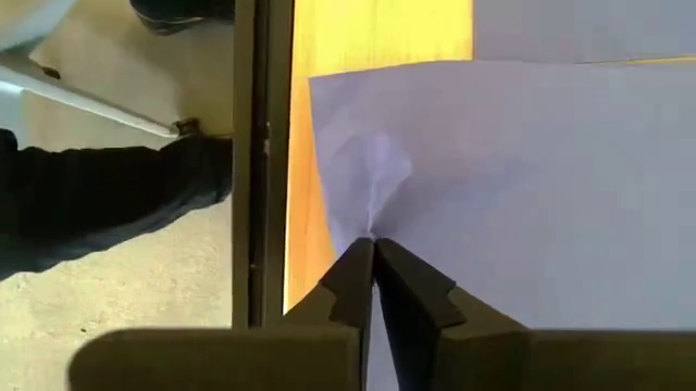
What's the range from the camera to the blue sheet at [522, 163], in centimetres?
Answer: Depth: 11.9 cm.
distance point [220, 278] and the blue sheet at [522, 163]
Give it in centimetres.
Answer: roughly 81.7 cm
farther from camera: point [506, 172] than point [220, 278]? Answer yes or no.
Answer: No.
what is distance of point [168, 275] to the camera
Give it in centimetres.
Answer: I'd estimate 82.8 cm.
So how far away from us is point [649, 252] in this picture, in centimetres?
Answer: Looks like 12.7 cm.
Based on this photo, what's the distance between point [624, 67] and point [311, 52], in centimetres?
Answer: My estimate is 10.2 cm.
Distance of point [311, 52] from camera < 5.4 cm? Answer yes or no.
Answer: No.
